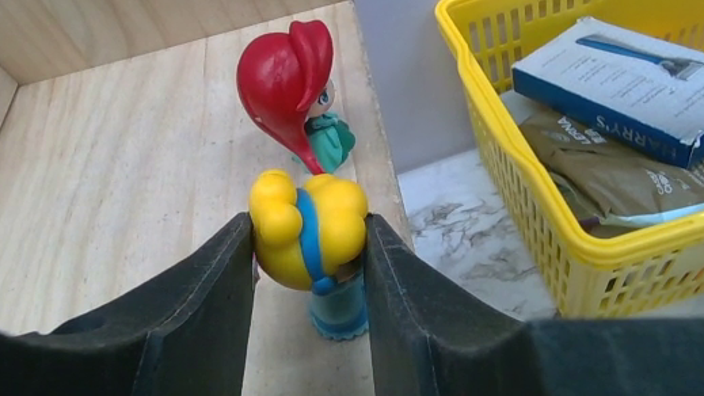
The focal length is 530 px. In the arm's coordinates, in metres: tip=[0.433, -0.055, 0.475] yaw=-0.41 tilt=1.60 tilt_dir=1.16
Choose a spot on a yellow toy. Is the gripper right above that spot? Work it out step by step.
Yellow toy: at (311, 229)
Where the gripper would land: (309, 225)
Error right in the image ≈ 0.005 m
Error up in the image ≈ -0.012 m
Image right, in the arm's axes = (cos(yaw), sin(yaw)) = (cos(-0.41), sin(-0.41)) = (0.917, -0.399)
Image up, in the arm's axes = (-sin(yaw), cos(yaw)) = (0.399, 0.917)
Move = error right × image right + error up × image up = 0.005 × (0.917, -0.399) + (-0.012) × (0.399, 0.917) = (0.000, -0.013) m
New position = tip + move = (0.433, -0.055) + (0.000, -0.013) = (0.433, -0.068) m
Length of the move = √(0.000² + (-0.013)²) = 0.013 m
Lined up (within 0.02 m)? 0.013 < 0.02, so yes
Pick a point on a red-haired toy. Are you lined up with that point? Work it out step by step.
Red-haired toy: at (284, 69)
Where the gripper would land: (309, 225)
Error right in the image ≈ -0.005 m
Error up in the image ≈ 0.048 m
Image right, in the arm's axes = (cos(yaw), sin(yaw)) = (cos(-0.41), sin(-0.41)) = (0.917, -0.399)
Image up, in the arm's axes = (-sin(yaw), cos(yaw)) = (0.399, 0.917)
Move = error right × image right + error up × image up = -0.005 × (0.917, -0.399) + 0.048 × (0.399, 0.917) = (0.015, 0.046) m
New position = tip + move = (0.433, -0.055) + (0.015, 0.046) = (0.448, -0.009) m
Length of the move = √(0.015² + 0.046²) = 0.048 m
Lined up (within 0.02 m)? 0.048 ≥ 0.02, so no
